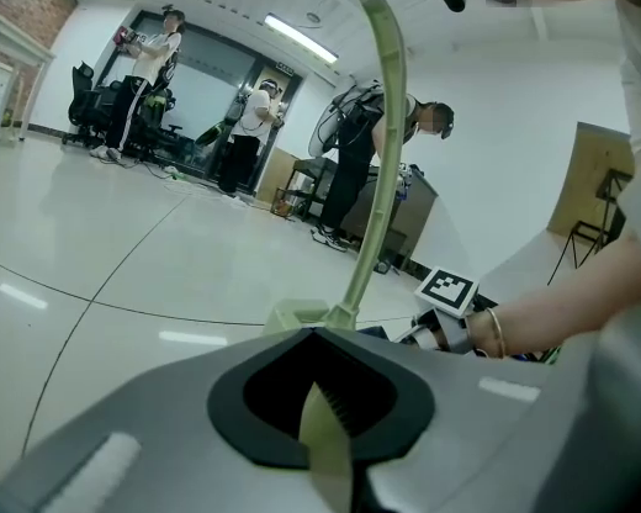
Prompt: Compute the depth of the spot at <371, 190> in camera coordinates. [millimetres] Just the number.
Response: 1458

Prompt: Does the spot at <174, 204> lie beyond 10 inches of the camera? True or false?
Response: True

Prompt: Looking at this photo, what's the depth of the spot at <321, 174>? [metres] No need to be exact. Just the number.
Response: 2.13

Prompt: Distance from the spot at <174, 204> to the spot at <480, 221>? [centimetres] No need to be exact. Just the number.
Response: 190

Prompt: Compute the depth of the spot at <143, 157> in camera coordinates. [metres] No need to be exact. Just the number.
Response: 1.66

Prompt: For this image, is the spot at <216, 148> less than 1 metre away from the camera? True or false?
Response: False

